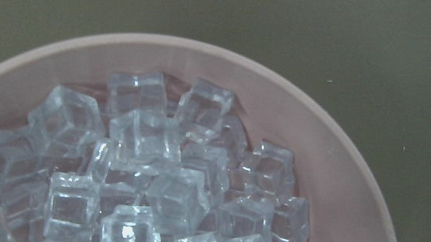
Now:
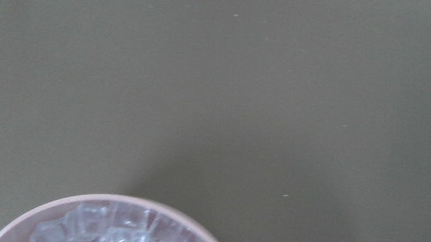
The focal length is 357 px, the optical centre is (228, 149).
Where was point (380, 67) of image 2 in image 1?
out of view
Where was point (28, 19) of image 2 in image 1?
out of view
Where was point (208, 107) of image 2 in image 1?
out of view
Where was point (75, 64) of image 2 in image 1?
out of view
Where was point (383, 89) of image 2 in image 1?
out of view
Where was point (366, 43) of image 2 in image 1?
out of view
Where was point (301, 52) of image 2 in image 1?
out of view
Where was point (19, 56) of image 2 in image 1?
out of view
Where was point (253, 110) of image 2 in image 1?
out of view
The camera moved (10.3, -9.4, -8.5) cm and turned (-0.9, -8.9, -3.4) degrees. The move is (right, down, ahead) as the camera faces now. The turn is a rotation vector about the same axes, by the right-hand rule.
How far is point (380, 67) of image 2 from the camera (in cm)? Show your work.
Same point in image 1: out of view, so can't triangulate
Depth ~ 29.8 cm
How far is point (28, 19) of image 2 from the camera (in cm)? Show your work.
Same point in image 1: out of view, so can't triangulate
Depth ~ 30.8 cm
